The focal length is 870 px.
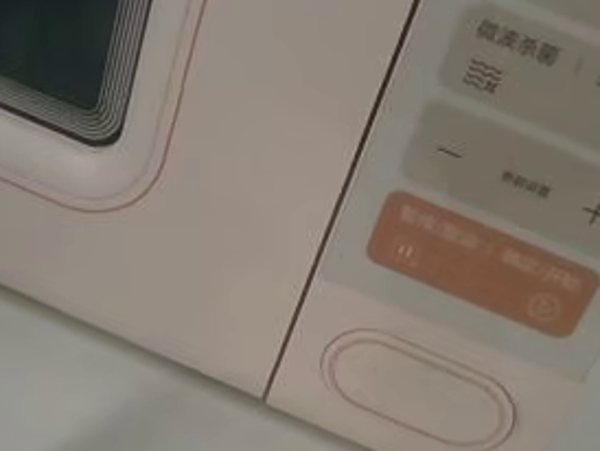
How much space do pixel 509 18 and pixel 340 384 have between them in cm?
11.8

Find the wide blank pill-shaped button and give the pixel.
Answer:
(419,388)

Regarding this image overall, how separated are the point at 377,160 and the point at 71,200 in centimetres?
9.3

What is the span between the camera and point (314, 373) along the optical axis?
25.8cm

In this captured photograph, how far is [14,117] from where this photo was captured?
0.821ft

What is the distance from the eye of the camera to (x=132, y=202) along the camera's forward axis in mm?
249

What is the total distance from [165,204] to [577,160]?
0.11m

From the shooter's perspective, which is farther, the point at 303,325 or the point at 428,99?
the point at 303,325

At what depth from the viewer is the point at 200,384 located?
28.4cm

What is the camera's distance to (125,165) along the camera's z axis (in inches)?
9.62

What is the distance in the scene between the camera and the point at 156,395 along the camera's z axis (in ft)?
0.90

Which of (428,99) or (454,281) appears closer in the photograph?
(428,99)

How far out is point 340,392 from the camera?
0.26 meters

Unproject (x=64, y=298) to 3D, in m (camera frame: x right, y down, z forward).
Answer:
(-0.073, 0.023, 0.273)

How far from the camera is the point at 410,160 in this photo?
0.715 feet

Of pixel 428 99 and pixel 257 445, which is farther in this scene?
pixel 257 445

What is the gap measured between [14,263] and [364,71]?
0.430ft

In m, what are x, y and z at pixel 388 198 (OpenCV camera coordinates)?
(0.023, -0.007, 0.224)

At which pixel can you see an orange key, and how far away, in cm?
(485, 268), 22.6 cm
